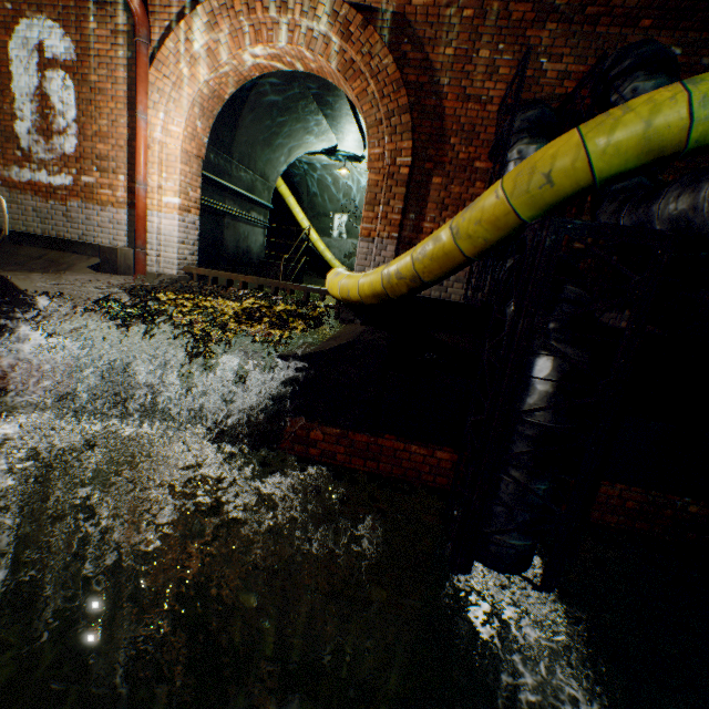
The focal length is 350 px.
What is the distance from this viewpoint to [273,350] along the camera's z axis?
3988 mm

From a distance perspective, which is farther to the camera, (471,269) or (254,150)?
(254,150)

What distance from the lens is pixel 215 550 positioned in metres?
4.84

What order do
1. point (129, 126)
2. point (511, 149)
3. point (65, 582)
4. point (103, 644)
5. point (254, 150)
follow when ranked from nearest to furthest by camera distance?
point (511, 149) < point (103, 644) < point (65, 582) < point (129, 126) < point (254, 150)

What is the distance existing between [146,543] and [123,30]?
308 inches

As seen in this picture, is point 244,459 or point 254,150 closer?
point 244,459

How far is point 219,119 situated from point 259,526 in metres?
7.81

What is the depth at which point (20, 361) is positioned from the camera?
14.7 ft

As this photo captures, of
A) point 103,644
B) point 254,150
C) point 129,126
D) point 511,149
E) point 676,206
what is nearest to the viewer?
point 676,206

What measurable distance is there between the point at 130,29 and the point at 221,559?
26.7ft

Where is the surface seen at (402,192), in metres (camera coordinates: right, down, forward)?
(0.72, -2.43, 5.32)

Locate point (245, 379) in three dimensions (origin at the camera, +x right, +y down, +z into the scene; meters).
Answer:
(-1.20, 0.27, 3.91)

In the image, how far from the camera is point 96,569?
5.02 metres

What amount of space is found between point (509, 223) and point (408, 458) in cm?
252

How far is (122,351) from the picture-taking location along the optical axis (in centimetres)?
446

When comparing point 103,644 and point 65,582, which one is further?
point 65,582

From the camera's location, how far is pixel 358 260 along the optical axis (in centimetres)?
579

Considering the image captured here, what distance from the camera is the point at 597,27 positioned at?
461 cm

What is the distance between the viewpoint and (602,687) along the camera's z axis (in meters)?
4.09

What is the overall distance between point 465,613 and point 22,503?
595 cm

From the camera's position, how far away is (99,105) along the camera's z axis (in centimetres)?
589

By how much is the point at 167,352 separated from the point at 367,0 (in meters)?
5.45

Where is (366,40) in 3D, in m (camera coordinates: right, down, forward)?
(0.16, -4.39, 4.96)
